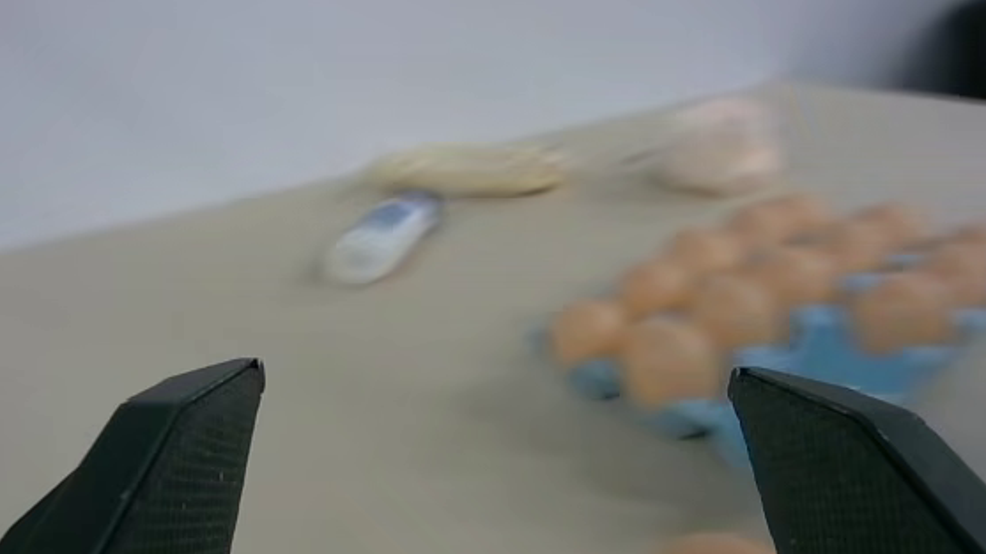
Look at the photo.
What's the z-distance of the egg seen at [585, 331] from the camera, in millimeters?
303 millimeters
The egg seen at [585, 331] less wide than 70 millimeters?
yes
